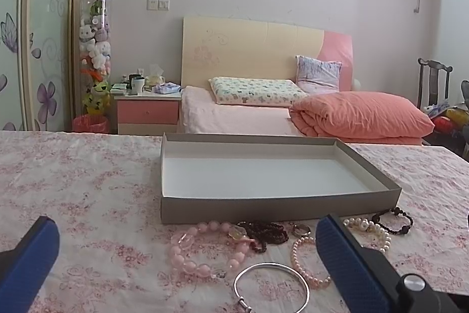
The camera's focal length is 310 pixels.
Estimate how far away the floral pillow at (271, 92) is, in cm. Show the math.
Actual span ≈ 67.0 cm
Edge pixels: (212, 90), (306, 94)
Span in pixels = sqrt((306 - 212)^2 + (94 - 90)^2) = 94 px
Depth = focal length * actual span / span in pixels = 310 * 67.0 / 94 = 221.0 cm
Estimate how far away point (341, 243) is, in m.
0.088
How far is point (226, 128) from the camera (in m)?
1.608
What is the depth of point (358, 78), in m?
2.587
